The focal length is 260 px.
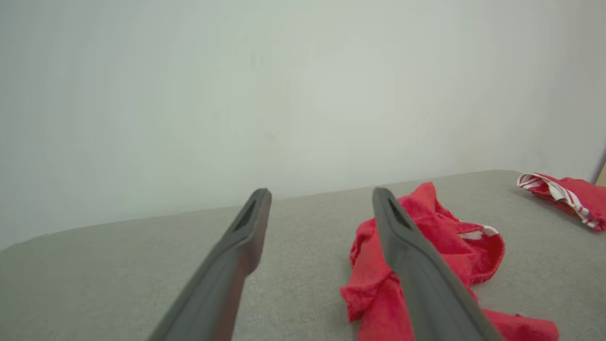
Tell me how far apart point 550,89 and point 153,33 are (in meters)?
1.104

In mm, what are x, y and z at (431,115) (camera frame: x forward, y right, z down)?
(685, 354, -152)

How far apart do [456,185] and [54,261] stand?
59.6 cm

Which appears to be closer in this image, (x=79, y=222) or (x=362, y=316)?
(x=362, y=316)

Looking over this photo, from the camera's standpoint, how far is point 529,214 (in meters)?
0.374

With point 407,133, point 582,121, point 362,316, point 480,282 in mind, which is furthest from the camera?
point 582,121

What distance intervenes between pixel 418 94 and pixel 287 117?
1.149 ft

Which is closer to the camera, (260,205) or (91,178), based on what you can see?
(260,205)

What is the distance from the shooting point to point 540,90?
2.430 feet

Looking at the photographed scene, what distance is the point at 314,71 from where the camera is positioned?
571 millimetres

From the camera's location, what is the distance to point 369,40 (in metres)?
0.570

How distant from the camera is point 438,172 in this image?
767 millimetres

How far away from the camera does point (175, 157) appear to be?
57.9cm

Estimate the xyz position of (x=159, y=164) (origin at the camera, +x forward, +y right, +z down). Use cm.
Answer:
(57.7, -31.3, -1.4)

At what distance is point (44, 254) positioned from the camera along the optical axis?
317 millimetres

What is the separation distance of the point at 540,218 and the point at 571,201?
7.7cm

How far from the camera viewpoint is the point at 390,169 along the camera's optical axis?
72.2cm

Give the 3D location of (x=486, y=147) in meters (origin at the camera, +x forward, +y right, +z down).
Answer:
(0.775, 0.576, -0.073)

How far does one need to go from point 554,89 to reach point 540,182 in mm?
569

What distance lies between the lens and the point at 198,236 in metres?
0.339

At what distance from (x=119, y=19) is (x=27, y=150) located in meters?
0.326

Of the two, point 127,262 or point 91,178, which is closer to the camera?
point 127,262

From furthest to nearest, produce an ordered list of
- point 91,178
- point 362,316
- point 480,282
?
point 91,178 > point 480,282 > point 362,316
